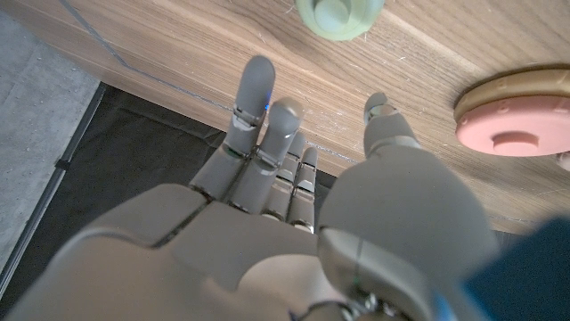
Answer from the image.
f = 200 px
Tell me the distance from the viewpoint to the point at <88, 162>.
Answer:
63.0 cm
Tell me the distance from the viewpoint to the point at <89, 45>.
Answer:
40.0 cm
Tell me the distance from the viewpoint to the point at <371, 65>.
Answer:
20.3 cm
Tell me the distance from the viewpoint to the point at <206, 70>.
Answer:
33.3 cm
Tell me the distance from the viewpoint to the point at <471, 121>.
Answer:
18.1 cm
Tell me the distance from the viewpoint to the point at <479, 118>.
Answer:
17.4 cm
